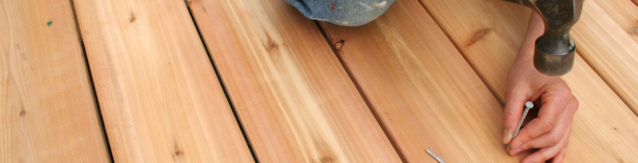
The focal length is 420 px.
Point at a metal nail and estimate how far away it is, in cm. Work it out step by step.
Position in the image: (520, 122)
Edges: (506, 151), (530, 102)
Span in the image = √((530 - 506)² + (151 - 102)²) = 55 px
Actual span ≈ 7.0 cm
Distance from the camera = focal length × actual span / span in the image = 420 × 7.0 / 55 = 53.5 cm
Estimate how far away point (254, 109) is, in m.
0.591
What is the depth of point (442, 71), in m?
0.623
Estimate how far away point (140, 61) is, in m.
0.628
